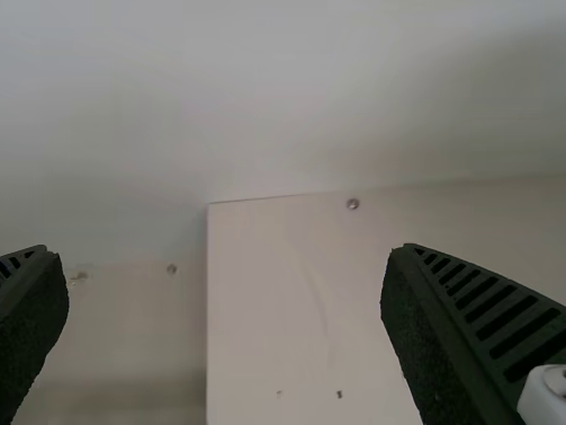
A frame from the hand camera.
what is distance of pixel [486, 141] to the camera
a. 18.8 inches b. 70.9 inches c. 36.5 inches
Answer:
a
what is distance of pixel [242, 35] to the camera
a. 18.6 inches b. 36.8 inches c. 26.1 inches d. 13.2 inches
Answer:
d
what is distance of pixel [61, 94] to the camera
a. 9.2 inches b. 14.6 inches
Answer:
b
what is distance of pixel [86, 1] to the camera
a. 11.8 inches b. 23.2 inches
Answer:
a
what is distance of pixel [376, 73] to the camera
a. 15.0 inches b. 32.6 inches
Answer:
a
